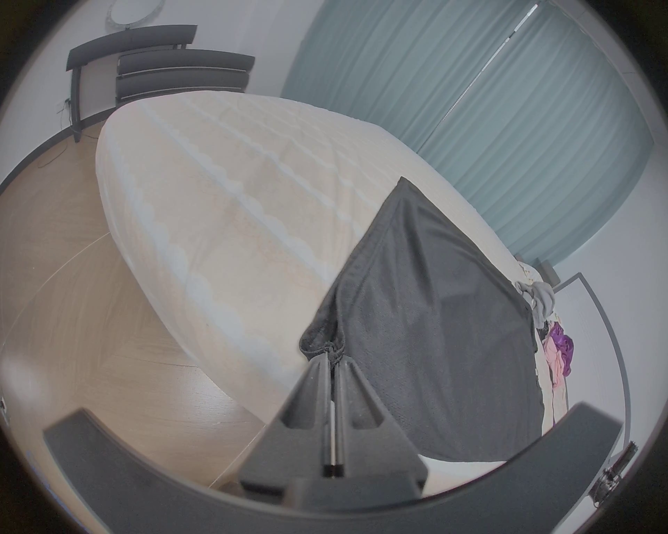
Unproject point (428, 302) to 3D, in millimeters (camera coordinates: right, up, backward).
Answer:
(101, -38, -175)

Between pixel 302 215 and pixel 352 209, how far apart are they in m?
0.07

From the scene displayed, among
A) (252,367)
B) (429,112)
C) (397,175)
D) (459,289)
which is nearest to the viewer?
(252,367)

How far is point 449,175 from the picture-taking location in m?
1.24

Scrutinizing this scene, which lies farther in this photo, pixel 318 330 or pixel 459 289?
pixel 459 289

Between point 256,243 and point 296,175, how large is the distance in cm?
11.6

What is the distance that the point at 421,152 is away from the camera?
4.147 ft

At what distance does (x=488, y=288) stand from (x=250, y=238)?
41.4 cm

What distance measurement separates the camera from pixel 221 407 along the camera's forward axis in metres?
0.32

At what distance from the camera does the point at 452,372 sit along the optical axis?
143 millimetres

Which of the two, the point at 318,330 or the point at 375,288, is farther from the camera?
the point at 375,288

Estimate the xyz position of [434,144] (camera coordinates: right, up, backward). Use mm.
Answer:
(832, 1000, -1175)

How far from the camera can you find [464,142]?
1.04 meters

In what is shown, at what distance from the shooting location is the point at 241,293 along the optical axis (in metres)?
0.11

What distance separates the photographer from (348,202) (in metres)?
0.21

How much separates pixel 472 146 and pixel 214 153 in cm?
171.5

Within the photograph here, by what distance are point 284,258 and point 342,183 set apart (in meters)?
0.16

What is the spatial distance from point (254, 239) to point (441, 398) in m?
0.20

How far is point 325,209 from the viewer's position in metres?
0.18

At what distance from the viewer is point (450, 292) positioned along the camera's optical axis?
0.21 metres

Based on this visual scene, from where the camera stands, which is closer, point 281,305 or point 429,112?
point 281,305

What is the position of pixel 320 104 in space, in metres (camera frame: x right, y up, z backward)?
(-0.121, 1.630, -1.425)

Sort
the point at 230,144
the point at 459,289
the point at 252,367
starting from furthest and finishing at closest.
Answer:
the point at 459,289
the point at 230,144
the point at 252,367
